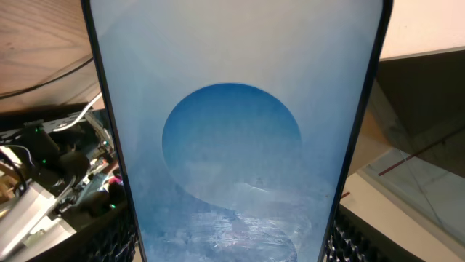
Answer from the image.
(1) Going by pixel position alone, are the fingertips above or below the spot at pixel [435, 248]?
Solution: above
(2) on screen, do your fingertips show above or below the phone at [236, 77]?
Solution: below
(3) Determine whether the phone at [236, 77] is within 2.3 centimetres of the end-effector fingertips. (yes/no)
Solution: no
